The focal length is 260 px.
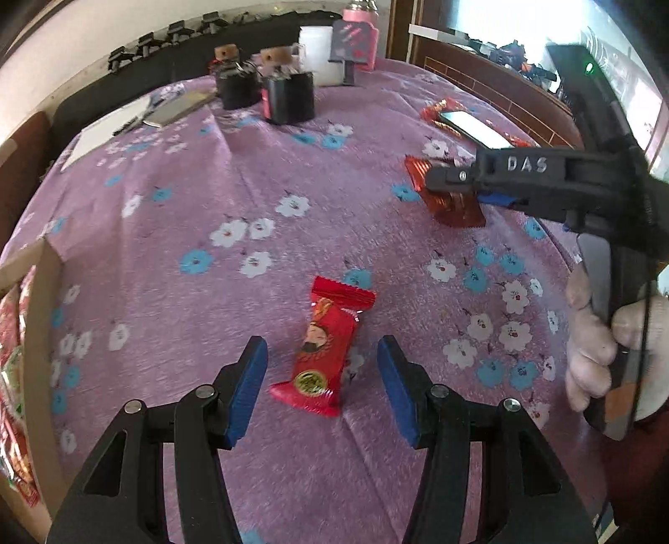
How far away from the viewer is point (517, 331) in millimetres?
130

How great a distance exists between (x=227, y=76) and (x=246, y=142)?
0.142m

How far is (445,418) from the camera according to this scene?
0.060 m

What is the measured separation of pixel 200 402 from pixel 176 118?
0.393 m

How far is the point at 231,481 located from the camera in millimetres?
89

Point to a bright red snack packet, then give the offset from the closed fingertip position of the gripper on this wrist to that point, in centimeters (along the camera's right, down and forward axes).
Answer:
(324, 352), offset (0.1, 0.0, -1.8)

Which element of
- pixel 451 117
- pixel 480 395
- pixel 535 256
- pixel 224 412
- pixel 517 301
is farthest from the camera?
pixel 451 117

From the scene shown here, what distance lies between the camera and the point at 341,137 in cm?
23.4

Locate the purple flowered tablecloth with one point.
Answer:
(201,218)

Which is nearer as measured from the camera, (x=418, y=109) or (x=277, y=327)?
(x=277, y=327)

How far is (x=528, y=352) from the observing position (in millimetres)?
122

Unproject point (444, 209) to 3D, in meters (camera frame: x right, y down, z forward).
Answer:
(0.087, -0.047, 0.167)

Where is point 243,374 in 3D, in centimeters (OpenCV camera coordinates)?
(-2.9, 3.6, 8.6)

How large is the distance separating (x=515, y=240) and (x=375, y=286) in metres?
0.136

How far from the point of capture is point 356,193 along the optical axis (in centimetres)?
19.1

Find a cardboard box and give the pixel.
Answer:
(40, 335)

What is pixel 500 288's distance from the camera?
0.148 m

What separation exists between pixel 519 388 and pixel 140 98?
760 millimetres

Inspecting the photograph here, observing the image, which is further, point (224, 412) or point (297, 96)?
point (297, 96)

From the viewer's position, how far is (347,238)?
16.7cm
